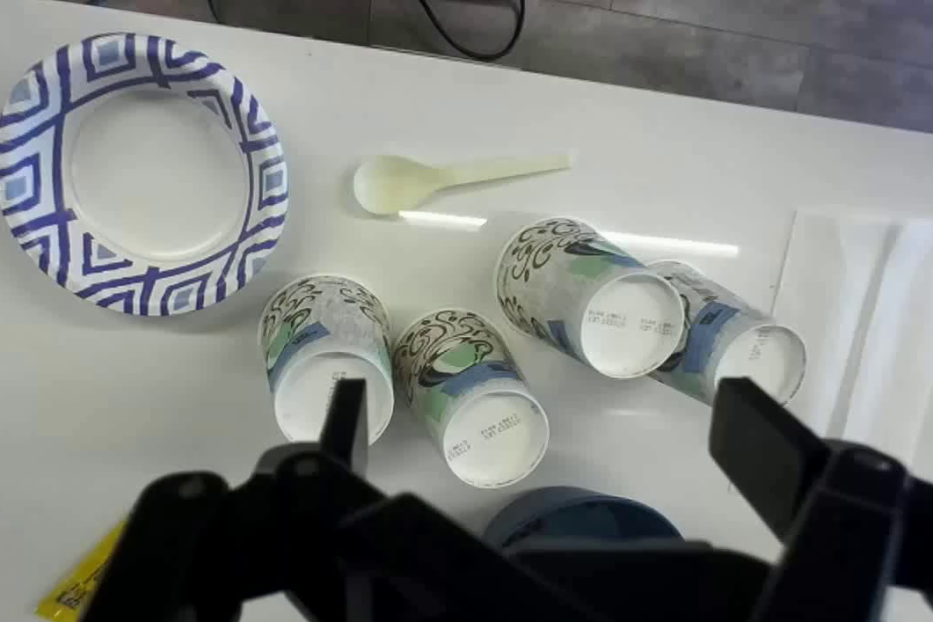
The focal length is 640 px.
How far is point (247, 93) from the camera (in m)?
0.350
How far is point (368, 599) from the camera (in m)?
0.097
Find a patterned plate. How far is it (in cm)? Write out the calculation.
Pixel: (119, 64)
Edges: (86, 299), (193, 51)
Size in the image = sqrt((193 - 86)**2 + (299 - 51)**2) = 270 px
True size ~ 14.8 cm
Depth = focal length * true size / size in the image = 640 * 14.8 / 270 = 35.1 cm
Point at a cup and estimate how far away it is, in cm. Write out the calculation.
Pixel: (458, 379)
Edges: (425, 425), (518, 371)
Size in the image = sqrt((518 - 425)**2 + (425 - 371)**2) = 108 px
True size ~ 6.0 cm
Depth = focal length * true size / size in the image = 640 * 6.0 / 108 = 35.6 cm
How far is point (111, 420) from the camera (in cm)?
42.2
